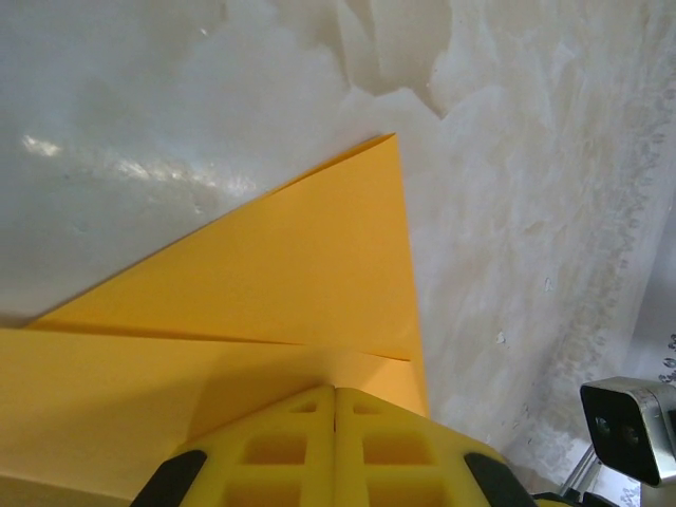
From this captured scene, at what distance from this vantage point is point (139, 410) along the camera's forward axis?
0.063 metres

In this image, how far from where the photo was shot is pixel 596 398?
21.2 cm

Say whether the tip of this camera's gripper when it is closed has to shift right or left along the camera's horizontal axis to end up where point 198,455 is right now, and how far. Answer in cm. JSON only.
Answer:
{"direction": "left", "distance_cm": 2.1}

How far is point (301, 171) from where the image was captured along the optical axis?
0.244 feet

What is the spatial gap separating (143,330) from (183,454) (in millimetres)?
21

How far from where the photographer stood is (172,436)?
68 mm

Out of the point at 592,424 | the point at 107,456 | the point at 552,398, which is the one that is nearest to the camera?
the point at 107,456

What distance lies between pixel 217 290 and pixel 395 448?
0.041m

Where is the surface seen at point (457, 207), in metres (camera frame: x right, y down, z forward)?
(0.036, -0.014, 0.119)

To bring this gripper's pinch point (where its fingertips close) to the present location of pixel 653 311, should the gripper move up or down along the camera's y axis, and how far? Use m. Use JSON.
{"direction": "down", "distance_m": 0.041}

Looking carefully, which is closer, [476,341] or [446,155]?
[446,155]

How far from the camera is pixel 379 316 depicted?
0.100 m

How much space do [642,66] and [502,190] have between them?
18.2 cm

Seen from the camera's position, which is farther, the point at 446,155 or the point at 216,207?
the point at 446,155

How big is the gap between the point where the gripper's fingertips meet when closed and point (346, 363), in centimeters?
1.0

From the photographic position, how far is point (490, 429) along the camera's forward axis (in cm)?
19.1

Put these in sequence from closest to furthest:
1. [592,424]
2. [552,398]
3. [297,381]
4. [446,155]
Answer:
1. [297,381]
2. [446,155]
3. [592,424]
4. [552,398]

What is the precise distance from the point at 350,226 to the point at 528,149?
9.4 cm

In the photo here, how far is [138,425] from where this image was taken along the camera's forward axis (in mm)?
63

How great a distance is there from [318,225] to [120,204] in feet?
0.118

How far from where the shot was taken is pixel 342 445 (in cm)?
6.6

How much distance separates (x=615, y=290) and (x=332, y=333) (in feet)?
1.181

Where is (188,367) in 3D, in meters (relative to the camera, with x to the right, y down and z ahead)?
(-0.023, 0.018, 0.066)

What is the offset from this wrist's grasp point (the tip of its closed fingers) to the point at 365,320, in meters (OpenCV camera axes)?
(0.007, -0.020, 0.003)

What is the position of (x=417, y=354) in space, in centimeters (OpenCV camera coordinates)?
(2.5, 2.8, 11.8)

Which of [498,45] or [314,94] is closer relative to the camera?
[314,94]

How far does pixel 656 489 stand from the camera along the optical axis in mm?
196
